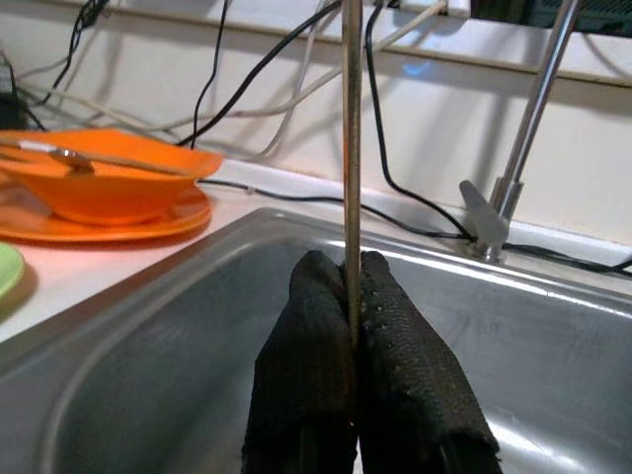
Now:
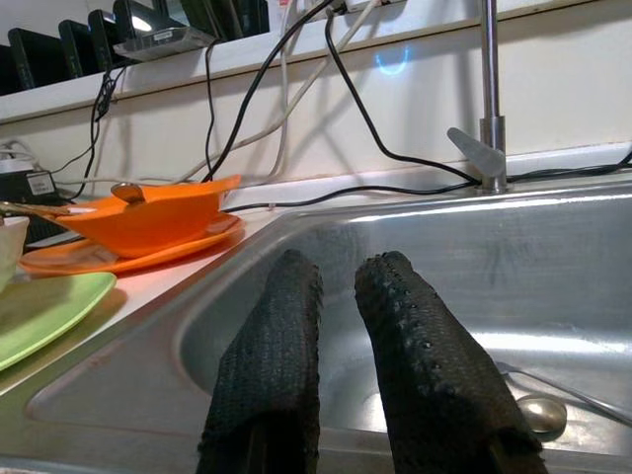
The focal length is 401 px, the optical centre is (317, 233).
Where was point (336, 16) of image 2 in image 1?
[384, 7]
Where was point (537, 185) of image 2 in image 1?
[529, 262]
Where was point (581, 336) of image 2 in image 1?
[517, 428]
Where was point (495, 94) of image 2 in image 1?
[523, 158]
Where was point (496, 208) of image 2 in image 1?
[481, 279]
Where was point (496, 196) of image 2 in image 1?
[486, 265]
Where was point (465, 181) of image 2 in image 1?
[459, 232]
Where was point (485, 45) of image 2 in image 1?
[532, 103]
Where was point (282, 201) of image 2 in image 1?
[264, 189]
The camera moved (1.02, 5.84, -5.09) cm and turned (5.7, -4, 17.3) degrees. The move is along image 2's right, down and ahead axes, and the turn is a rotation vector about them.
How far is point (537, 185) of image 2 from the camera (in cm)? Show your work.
Match in image 1: (529, 262)
Lens distortion: small
With the camera's turn undone = (529, 262) rotated by (-5.7, 4, -17.3) degrees = (572, 232)
Parallax in y = 232 − 185 = 47 px
Pixels from centre = 232 − 233 = -1 px
Depth = (focal length × move down − pixels from centre × move ahead) ÷ parallax = (401 × 5.84 − (-1) × (-5.09)) ÷ 47 = (2341.84 − 5.09) ÷ 47 = 2336.75 ÷ 47 = 49.7 cm
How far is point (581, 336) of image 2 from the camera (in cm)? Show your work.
Match in image 1: (517, 428)
Lens distortion: small
With the camera's turn undone = (517, 428) rotated by (-5.7, 4, -17.3) degrees = (625, 408)
Parallax in y = 408 − 336 = 72 px
Pixels from centre = 408 − 233 = 175 px
Depth = (focal length × move down − pixels from centre × move ahead) ÷ parallax = (401 × 5.84 − 175 × (-5.09)) ÷ 72 = (2341.84 − (-890.75)) ÷ 72 = 3232.59 ÷ 72 = 44.9 cm
